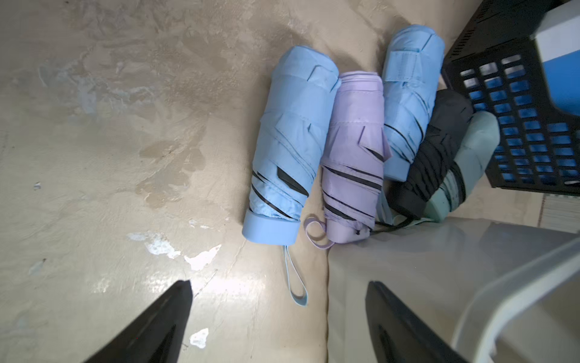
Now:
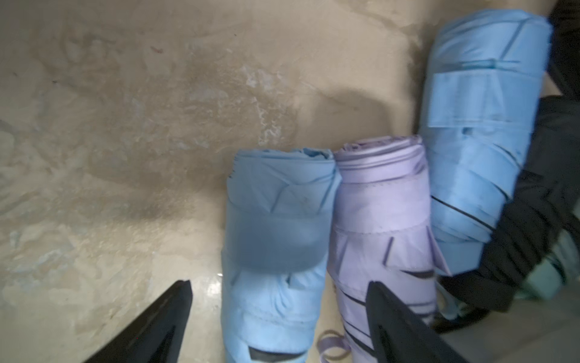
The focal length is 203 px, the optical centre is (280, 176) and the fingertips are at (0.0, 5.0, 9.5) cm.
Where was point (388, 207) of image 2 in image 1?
[364, 107]
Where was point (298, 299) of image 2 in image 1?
[312, 145]
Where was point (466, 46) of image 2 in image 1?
[407, 39]
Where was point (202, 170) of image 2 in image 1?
[252, 68]
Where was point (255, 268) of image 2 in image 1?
[291, 114]
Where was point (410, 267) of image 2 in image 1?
[372, 148]
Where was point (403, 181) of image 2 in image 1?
[373, 93]
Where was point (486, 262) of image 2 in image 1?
[410, 179]
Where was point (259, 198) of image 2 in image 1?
[302, 71]
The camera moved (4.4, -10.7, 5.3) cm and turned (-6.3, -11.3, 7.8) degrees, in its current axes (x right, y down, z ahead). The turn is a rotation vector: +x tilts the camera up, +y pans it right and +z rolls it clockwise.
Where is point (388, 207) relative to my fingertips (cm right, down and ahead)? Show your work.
In image 1: (364, 107)
Lens distortion: small
With the camera's turn undone = (364, 107) rotated by (6.3, 11.3, -7.8) degrees = (408, 56)
Disparity in y = 56 - 207 = -151 px
Pixels from centre = 56 - 176 = -120 px
Depth = (focal length * move down - pixels from centre * move ahead) / disparity = (203 * (-10.7) - (-120) * 5.3) / (-151) = (-2172.1 - (-636)) / (-151) = -1536.1 / (-151) = 10.2 cm
Right of the camera = (x - centre x) * depth / focal length = (388 - 280) * 10.2 / 203 = 5.4 cm
Down from the camera = (y - centre y) * depth / focal length = (207 - 176) * 10.2 / 203 = 1.6 cm
Offset = (right, down, depth) - fingertips = (5.4, 1.6, 10.2) - (0.0, 5.0, 9.5) = (5.4, -3.4, 0.7) cm
Between the fingers? no
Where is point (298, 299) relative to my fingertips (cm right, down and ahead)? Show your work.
In image 1: (312, 145)
Lens distortion: small
With the camera's turn undone = (312, 145) rotated by (6.3, 11.3, -7.8) degrees = (350, 112)
Disparity in y = 112 - 299 = -187 px
Pixels from centre = 112 - 176 = -64 px
Depth = (focal length * move down - pixels from centre * move ahead) / disparity = (203 * (-10.7) - (-64) * 5.3) / (-187) = (-2172.1 - (-339.2)) / (-187) = -1832.9 / (-187) = 9.8 cm
Right of the camera ≈ 0.9 cm
Down from the camera ≈ 5.6 cm
Offset = (right, down, depth) - fingertips = (0.9, 5.6, 9.8) - (0.0, 5.0, 9.5) = (0.9, 0.6, 0.3) cm
Between the fingers? yes
